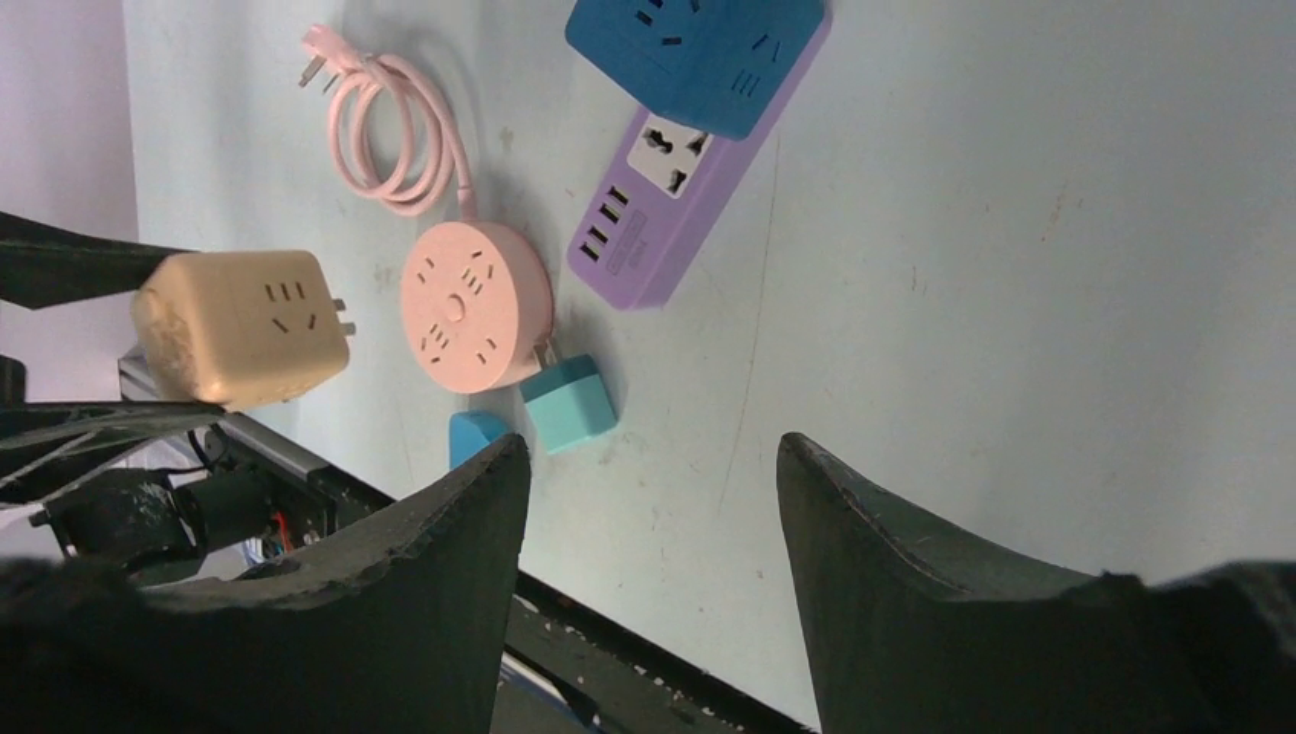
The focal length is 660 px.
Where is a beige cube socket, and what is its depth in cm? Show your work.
Pixel: (240, 329)
Edge pixels: (240, 253), (244, 409)
Size in pixels = sqrt((244 - 240)**2 + (409 - 253)**2) = 156 px
Real size ~ 6.3 cm
Distance = focal length * real size / size in pixels = 660 * 6.3 / 156 = 26.7 cm
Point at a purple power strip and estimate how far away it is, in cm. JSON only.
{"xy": [645, 228], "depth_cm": 30.6}
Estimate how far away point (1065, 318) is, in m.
0.248
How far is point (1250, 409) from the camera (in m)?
0.223
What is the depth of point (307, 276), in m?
0.280
